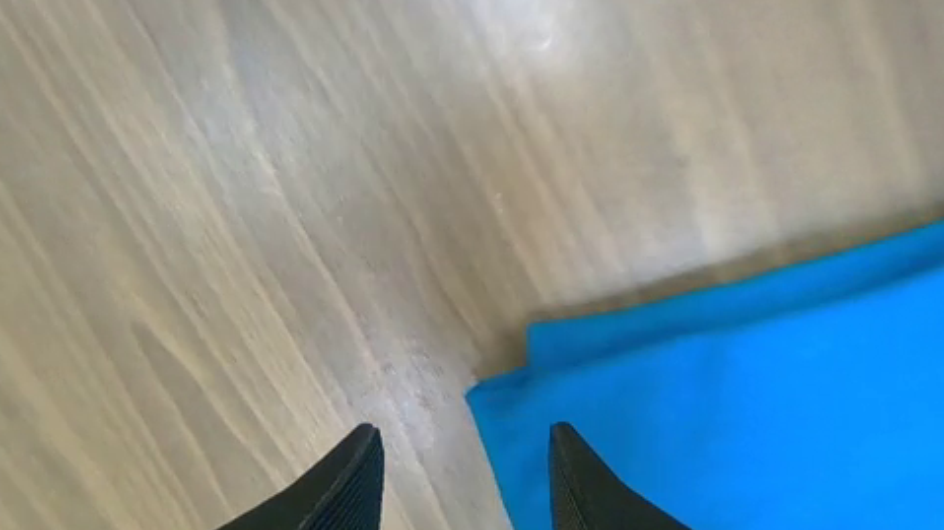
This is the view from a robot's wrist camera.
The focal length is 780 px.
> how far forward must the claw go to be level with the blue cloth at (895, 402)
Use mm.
27 mm.
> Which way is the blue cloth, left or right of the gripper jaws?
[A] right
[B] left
A
